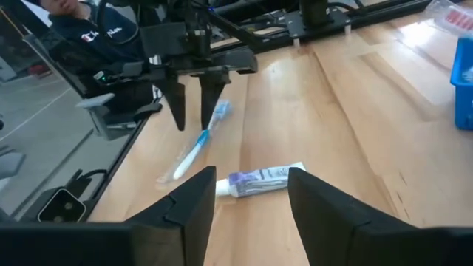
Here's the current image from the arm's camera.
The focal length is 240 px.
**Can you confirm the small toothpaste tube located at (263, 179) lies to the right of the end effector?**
Yes.

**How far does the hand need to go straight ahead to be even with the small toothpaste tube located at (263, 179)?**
118 mm forward.

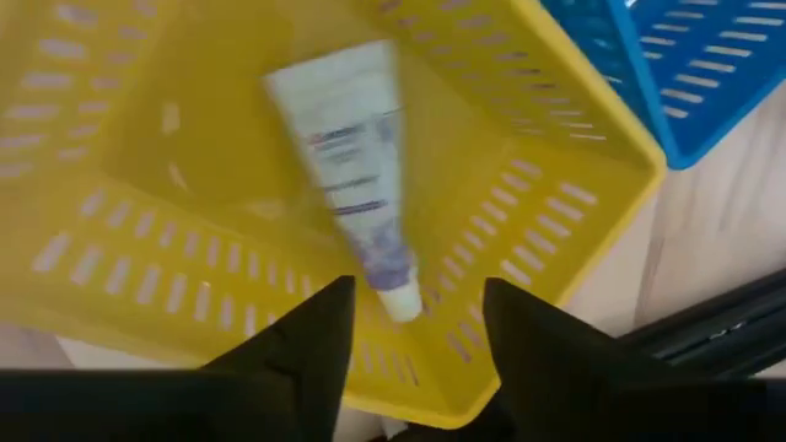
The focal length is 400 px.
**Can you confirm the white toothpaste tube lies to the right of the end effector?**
No.

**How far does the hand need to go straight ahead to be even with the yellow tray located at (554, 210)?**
39 mm forward.

